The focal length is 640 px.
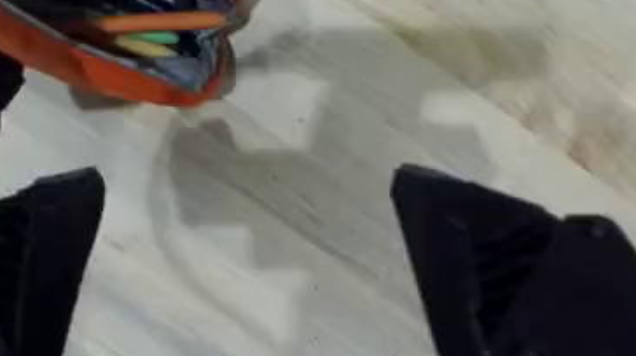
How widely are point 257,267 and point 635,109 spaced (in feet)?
0.82

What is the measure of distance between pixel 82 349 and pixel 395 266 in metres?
0.21

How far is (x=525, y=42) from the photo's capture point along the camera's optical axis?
1.310 feet

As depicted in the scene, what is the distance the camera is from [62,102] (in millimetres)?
387

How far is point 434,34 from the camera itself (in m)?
0.40

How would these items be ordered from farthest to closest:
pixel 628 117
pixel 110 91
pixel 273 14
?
pixel 628 117, pixel 273 14, pixel 110 91

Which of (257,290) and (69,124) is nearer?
(69,124)

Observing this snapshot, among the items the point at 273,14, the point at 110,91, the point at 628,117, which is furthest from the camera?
the point at 628,117

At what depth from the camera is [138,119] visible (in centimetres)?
39.2

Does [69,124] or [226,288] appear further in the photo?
[226,288]

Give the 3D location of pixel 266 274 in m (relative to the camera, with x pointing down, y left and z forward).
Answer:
(0.063, 0.034, 0.417)

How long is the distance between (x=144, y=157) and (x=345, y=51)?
14.3cm

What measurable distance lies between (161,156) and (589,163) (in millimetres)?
266

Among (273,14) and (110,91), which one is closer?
(110,91)

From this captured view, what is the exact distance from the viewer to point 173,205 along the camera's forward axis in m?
0.40

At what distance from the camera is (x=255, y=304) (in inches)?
16.53

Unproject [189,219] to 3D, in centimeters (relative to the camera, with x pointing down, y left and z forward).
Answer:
(2.7, 8.3, 40.6)

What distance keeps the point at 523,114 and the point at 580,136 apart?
38 mm

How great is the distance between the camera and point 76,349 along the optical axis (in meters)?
0.42

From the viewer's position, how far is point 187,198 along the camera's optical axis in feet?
1.32

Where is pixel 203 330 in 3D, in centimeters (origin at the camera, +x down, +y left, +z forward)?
(10.1, 7.6, 42.1)

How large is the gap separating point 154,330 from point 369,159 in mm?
180

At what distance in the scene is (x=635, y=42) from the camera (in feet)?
1.32
